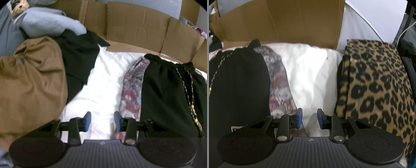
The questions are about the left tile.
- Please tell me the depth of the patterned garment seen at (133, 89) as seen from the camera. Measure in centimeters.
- I'd estimate 21.7 cm.
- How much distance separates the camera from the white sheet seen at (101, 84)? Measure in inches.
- 9.5 in from the camera.
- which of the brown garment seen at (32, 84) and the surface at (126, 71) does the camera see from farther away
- The surface at (126, 71).
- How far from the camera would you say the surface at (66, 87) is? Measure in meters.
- Estimated at 0.191 m.
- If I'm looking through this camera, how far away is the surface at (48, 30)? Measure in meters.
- It's about 0.193 m away.
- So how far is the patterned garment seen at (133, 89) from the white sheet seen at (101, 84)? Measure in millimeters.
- I'd say 81 mm.
